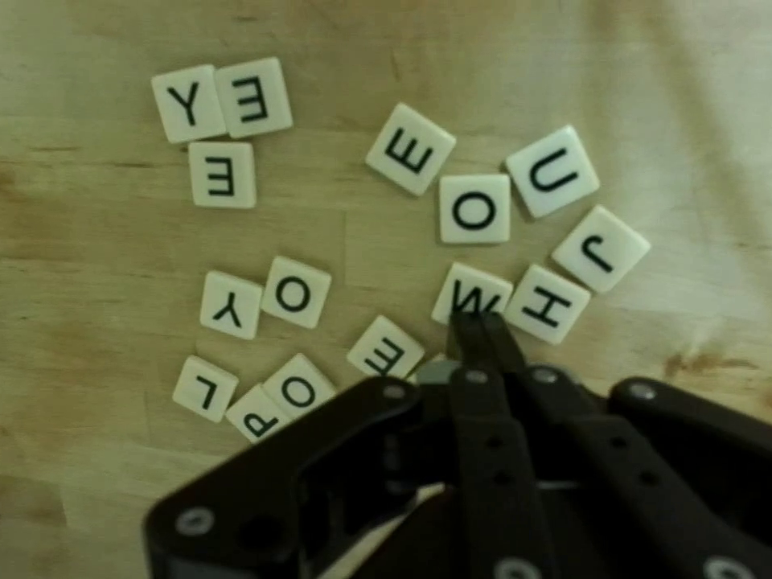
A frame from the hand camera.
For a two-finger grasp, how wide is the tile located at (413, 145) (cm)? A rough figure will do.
2cm
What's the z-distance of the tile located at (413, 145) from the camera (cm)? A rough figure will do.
16cm
